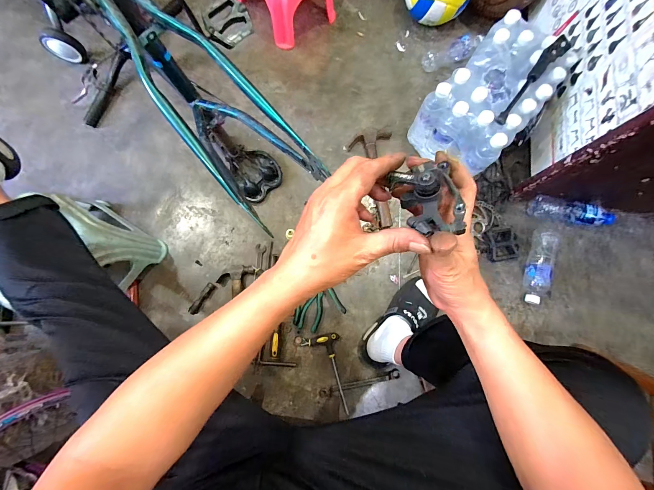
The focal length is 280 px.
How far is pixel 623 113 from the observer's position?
1.940ft

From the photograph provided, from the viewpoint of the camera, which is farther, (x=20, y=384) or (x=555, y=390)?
(x=20, y=384)

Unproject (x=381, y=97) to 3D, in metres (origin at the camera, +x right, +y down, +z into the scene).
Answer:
(0.179, -0.484, 0.932)

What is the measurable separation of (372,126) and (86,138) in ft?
2.931

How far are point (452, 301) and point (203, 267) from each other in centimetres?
70.8

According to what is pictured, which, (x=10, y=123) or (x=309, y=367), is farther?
(x=10, y=123)

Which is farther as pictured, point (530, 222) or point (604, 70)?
point (530, 222)

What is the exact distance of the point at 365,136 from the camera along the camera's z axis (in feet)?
2.843

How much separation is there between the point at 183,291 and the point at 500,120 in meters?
0.927

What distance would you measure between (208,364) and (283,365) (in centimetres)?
55.4

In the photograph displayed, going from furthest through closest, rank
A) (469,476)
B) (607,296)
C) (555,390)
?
1. (607,296)
2. (469,476)
3. (555,390)

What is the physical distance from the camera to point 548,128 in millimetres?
802

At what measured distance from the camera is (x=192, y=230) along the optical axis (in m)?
0.838

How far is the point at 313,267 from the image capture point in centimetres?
24.7

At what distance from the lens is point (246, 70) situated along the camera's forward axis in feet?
3.211

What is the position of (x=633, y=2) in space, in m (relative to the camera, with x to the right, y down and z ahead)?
(0.646, -0.511, 0.599)

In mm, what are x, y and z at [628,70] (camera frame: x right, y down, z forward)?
(628, -363, 593)

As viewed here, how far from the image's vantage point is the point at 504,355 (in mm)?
279

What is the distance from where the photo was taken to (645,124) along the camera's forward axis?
19.34 inches

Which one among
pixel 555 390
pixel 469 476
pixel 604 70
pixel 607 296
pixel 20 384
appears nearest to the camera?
pixel 555 390

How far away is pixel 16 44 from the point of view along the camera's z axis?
0.955 metres

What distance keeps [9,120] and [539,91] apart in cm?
153.6

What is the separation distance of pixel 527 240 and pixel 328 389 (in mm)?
706
